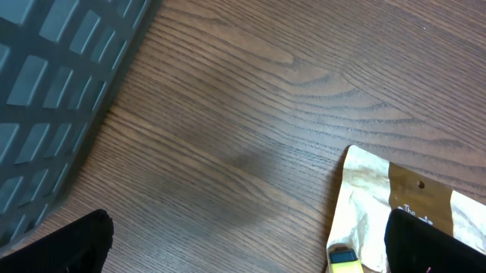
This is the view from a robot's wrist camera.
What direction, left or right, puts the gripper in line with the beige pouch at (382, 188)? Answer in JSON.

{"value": "right"}

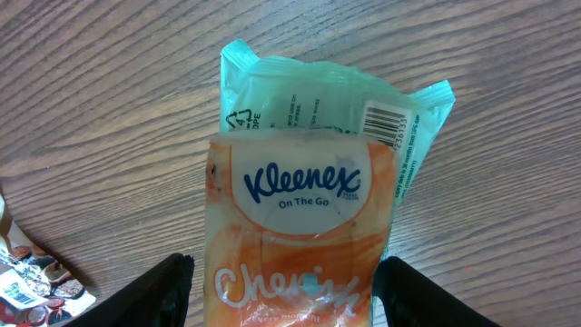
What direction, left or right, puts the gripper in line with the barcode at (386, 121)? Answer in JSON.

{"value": "right"}

